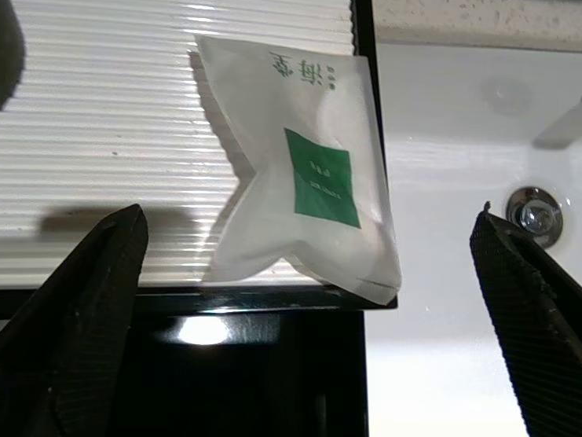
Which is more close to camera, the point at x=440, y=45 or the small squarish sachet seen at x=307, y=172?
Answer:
The small squarish sachet seen at x=307, y=172.
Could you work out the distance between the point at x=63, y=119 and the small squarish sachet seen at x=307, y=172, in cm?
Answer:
Around 8.3cm.
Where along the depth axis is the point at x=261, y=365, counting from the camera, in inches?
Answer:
Around 8.3in.
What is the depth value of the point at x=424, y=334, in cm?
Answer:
Around 40.1cm.
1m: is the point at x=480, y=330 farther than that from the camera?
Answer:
No.
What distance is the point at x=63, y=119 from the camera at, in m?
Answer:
Around 0.166m.
